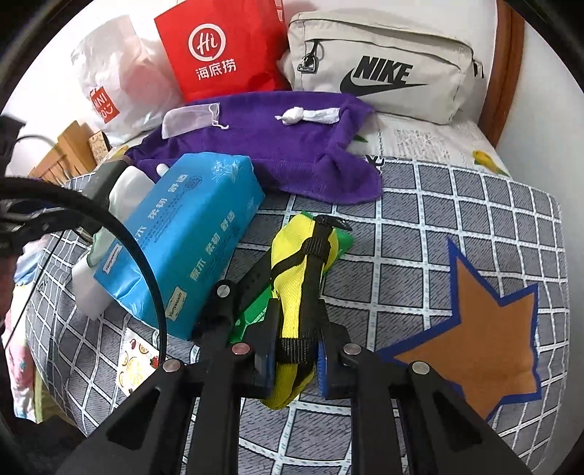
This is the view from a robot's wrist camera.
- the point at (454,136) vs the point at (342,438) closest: point at (342,438)
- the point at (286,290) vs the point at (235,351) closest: point at (235,351)
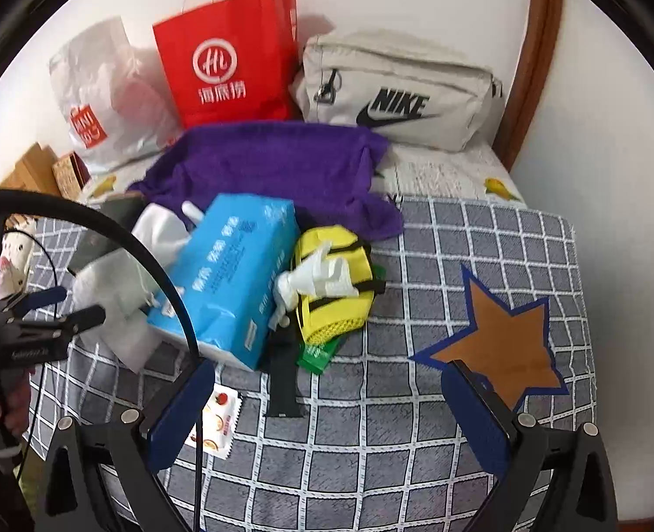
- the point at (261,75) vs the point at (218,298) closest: point at (218,298)
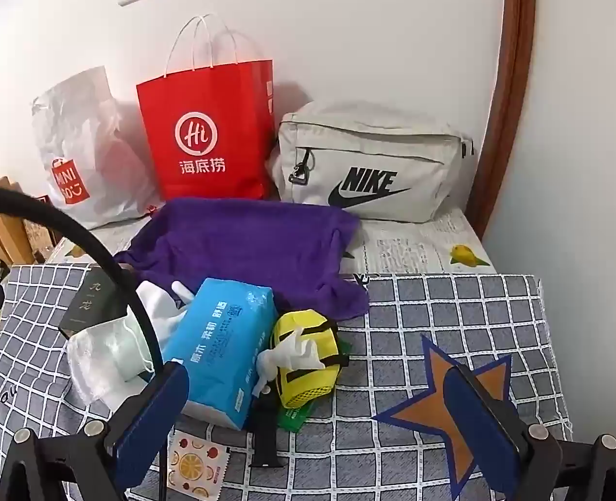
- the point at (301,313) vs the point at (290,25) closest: point at (301,313)
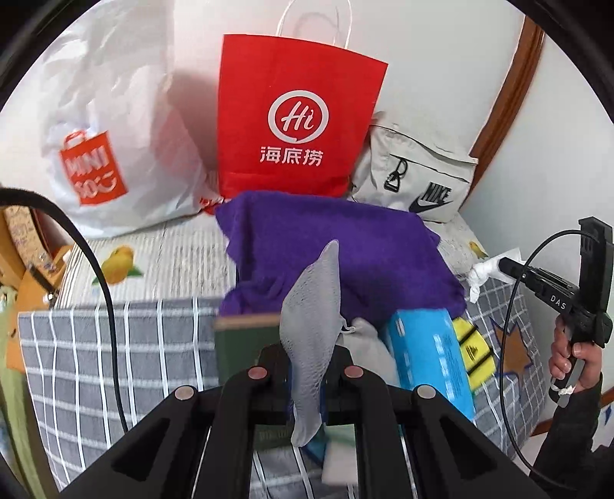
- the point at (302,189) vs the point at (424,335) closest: point at (424,335)
